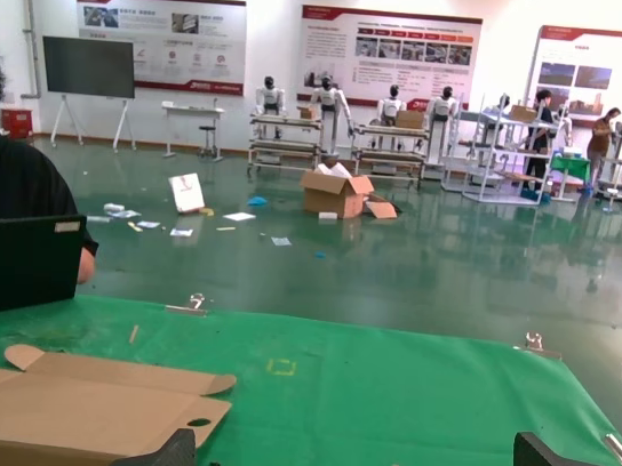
How far apart are the point at (582, 346) and the point at (145, 135) in real space, point to point (feet)? No need to be exact. Use a full sentence. distance from the point at (582, 346) to the point at (145, 135) is roughly 20 feet
Depth-wise, the point at (398, 130) or the point at (210, 314): which comes first? Use a full sentence. In this photo, of the point at (398, 130) and the point at (210, 314), the one closer to the camera is the point at (210, 314).
Not the pixel distance, the real one: how far is the point at (540, 273) from the point at (398, 130) (feet)? No need to be exact. Use a full sentence. distance from the point at (540, 273) to the point at (398, 130) is roughly 10 feet
Tell me the distance from the viewpoint to the point at (145, 135). In feet, please. No need to be exact. Use a full sentence. From the viewpoint of this photo, the point at (145, 135) is 22 feet away.
